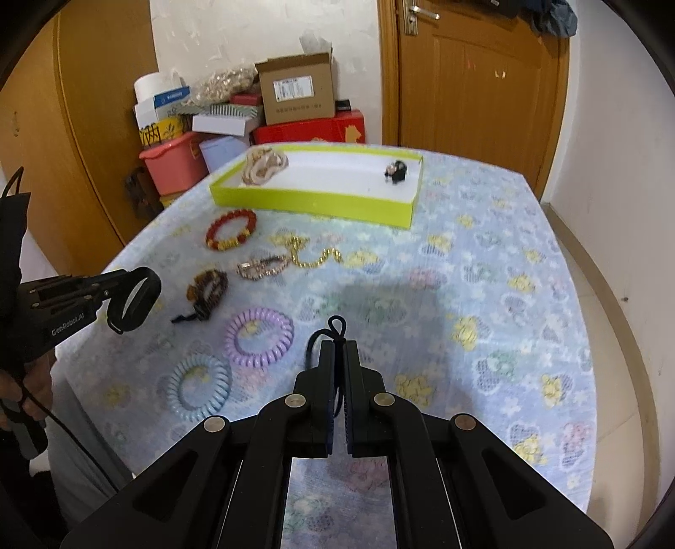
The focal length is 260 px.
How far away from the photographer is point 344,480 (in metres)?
0.12

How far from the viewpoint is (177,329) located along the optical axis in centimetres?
19.9

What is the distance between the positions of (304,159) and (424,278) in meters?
0.31

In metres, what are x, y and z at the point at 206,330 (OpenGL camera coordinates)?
(-0.110, -0.040, -0.198)

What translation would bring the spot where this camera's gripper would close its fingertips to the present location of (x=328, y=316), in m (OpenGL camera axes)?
(-0.008, 0.011, -0.072)

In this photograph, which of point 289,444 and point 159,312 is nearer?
point 289,444

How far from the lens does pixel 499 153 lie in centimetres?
91.8

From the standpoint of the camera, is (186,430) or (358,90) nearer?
(186,430)

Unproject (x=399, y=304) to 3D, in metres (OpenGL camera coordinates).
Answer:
(0.051, -0.017, -0.204)

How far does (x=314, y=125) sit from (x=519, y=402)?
36.60 inches

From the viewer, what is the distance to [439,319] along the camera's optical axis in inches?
7.50

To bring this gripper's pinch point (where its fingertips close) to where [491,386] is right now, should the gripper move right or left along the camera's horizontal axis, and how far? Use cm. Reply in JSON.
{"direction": "right", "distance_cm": 10.7}

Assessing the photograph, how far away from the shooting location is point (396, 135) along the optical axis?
93.8cm

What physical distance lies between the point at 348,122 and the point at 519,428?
3.073 feet

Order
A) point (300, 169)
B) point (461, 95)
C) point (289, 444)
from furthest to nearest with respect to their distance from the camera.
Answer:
point (461, 95) > point (300, 169) > point (289, 444)

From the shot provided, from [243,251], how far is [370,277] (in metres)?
0.14

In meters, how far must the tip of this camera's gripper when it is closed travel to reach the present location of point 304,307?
0.09

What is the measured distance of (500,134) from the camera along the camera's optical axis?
0.85 meters

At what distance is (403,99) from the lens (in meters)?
0.80

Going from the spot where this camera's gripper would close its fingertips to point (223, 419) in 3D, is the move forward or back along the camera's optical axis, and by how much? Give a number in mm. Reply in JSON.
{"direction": "back", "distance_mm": 64}

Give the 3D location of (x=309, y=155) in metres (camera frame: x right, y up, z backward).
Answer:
(-0.046, 0.215, -0.398)

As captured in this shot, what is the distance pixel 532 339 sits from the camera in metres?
0.17

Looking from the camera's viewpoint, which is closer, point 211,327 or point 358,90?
point 211,327

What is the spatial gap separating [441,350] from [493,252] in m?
0.14

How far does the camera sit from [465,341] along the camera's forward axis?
0.17 meters

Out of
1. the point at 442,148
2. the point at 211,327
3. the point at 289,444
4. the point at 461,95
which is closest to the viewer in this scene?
the point at 289,444

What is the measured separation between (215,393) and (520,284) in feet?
0.91
